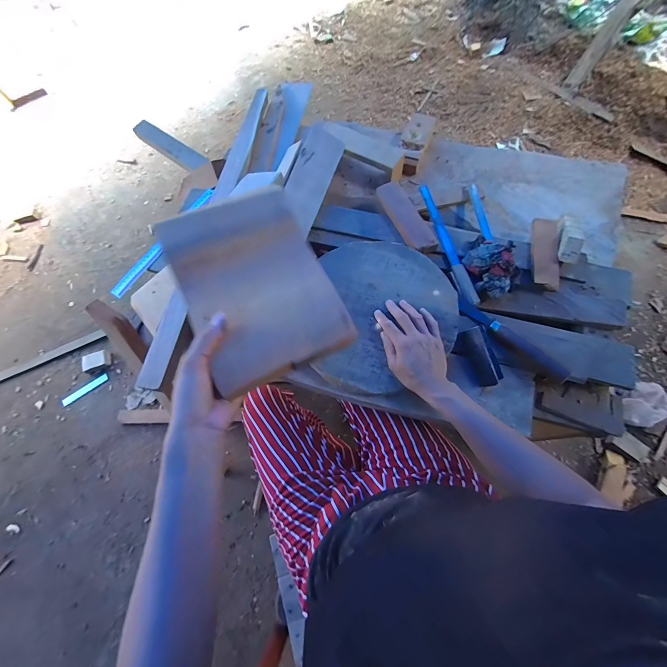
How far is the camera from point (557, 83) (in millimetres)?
1738

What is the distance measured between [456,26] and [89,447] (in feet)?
10.13

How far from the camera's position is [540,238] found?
1.990 feet

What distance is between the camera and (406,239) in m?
0.64

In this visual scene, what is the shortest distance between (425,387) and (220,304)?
31.3 cm

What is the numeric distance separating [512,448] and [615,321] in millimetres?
353

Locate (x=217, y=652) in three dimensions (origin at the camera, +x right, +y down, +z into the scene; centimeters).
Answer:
(-35.7, 98.2, 94.8)

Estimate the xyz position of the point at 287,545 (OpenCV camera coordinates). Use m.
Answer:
(-0.077, 0.352, 0.513)

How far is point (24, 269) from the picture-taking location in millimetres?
1545

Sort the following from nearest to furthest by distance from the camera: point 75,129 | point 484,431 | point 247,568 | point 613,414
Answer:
point 484,431
point 613,414
point 247,568
point 75,129

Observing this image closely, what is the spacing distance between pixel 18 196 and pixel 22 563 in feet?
5.95

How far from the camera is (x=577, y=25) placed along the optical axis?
6.016ft

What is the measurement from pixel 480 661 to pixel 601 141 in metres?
2.30

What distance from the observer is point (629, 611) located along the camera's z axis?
0.16 metres

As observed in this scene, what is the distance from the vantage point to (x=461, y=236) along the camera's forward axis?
0.65m

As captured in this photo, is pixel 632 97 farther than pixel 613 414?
Yes

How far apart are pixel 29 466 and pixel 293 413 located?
1275 mm

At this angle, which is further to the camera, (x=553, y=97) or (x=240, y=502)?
(x=553, y=97)

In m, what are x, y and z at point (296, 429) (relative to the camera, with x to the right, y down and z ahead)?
(-0.075, 0.191, 0.617)

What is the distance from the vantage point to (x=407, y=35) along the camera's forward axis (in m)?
2.03

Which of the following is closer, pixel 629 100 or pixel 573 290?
pixel 573 290

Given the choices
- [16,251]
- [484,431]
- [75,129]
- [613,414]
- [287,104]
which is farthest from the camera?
[75,129]

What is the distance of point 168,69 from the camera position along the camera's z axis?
202.3 cm
